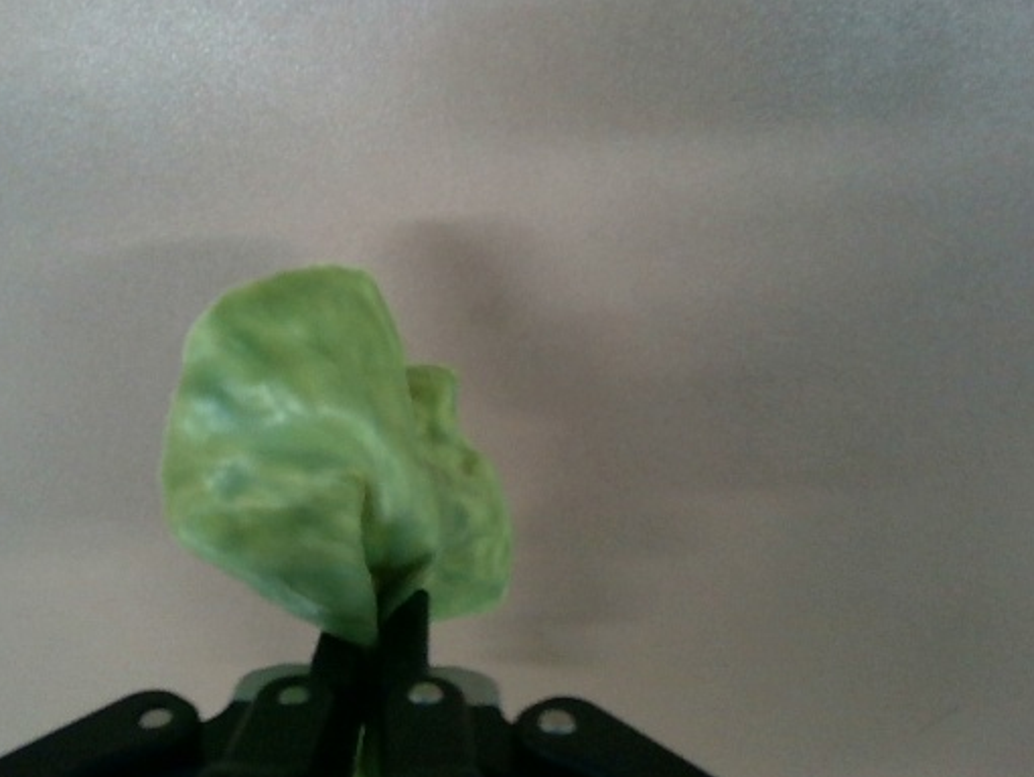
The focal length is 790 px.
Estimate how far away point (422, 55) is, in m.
0.190
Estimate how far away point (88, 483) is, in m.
0.245
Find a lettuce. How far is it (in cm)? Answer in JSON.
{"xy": [325, 465], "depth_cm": 13.8}
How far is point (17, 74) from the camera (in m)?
0.200
